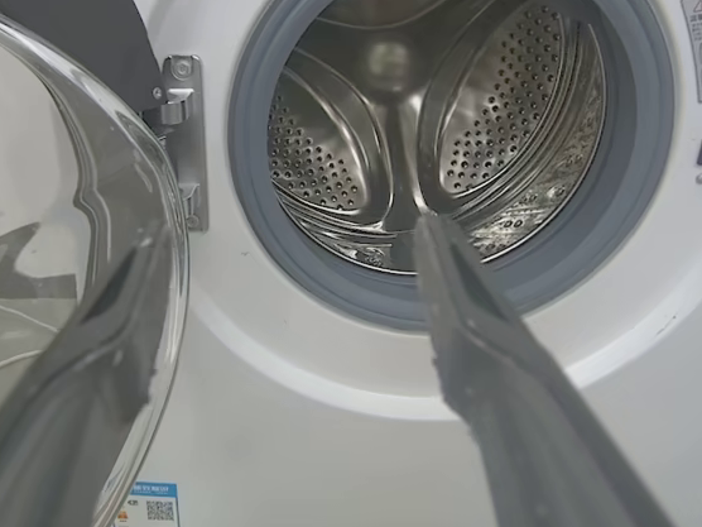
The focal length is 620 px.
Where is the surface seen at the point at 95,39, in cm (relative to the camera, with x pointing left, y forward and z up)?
(14.3, 32.6, 12.5)

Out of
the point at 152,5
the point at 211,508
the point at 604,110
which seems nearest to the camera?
the point at 152,5

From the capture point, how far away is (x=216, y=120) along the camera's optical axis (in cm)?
46.1

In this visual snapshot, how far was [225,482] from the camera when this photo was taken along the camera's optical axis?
0.605m

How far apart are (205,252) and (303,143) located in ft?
1.219

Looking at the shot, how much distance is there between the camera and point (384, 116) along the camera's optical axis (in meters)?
0.850

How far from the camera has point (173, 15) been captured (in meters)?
0.425

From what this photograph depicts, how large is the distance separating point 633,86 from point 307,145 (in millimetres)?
467

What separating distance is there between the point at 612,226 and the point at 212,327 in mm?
342

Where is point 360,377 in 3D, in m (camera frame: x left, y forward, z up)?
(-0.007, 0.574, -0.101)

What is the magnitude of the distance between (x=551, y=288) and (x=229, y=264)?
274 mm

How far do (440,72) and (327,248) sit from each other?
392 mm

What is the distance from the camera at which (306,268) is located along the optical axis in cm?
53.0

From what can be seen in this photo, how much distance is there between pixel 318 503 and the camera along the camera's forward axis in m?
0.623

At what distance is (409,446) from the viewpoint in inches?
23.35

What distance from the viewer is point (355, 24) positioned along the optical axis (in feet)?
2.561

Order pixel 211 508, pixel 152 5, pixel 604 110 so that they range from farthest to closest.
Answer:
1. pixel 211 508
2. pixel 604 110
3. pixel 152 5

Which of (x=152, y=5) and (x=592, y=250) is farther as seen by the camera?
(x=592, y=250)

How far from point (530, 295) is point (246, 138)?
27.4cm

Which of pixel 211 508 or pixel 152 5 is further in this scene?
pixel 211 508

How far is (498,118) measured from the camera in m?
0.859

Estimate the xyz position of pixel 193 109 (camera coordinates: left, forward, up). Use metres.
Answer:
(0.119, 0.453, 0.116)
